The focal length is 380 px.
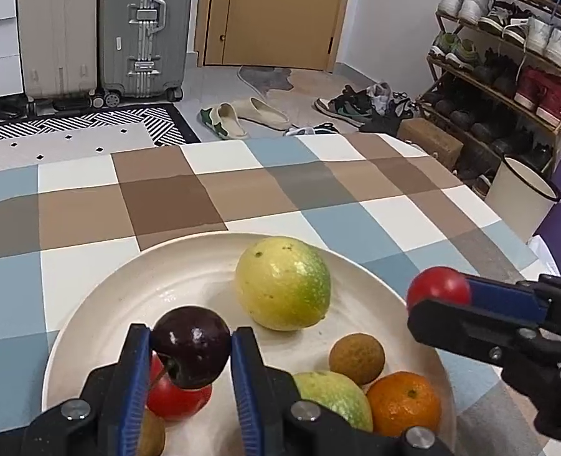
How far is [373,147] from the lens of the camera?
45.4 centimetres

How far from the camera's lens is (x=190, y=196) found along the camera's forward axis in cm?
29.7

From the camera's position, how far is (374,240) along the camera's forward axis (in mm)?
312

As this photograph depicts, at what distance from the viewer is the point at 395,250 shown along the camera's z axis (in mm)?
309

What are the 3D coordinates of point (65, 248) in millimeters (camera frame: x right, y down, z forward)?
(-141, 13, 224)

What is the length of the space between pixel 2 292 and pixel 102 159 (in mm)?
162

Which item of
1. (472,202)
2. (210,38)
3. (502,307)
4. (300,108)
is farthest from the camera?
(210,38)

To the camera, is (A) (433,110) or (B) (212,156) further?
(A) (433,110)

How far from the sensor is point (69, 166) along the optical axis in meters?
0.292

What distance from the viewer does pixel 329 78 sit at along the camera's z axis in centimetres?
260.7

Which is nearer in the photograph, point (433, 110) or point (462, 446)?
point (462, 446)

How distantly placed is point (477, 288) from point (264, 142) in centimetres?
28.1

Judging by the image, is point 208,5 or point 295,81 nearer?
point 208,5

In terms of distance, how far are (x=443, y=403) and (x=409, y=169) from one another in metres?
0.311

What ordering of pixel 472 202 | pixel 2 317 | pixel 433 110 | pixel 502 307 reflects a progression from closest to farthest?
pixel 502 307 < pixel 2 317 < pixel 472 202 < pixel 433 110

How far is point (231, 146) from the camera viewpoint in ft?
1.228

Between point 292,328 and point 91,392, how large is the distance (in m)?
0.127

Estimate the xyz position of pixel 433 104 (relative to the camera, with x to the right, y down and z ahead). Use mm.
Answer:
(762, -580, 1689)

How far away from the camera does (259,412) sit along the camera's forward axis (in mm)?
84

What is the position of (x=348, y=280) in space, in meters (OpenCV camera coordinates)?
(0.043, 0.032, 0.234)

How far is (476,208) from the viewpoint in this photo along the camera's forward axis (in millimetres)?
409

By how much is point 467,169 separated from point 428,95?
0.423m

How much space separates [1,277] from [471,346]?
0.837 ft
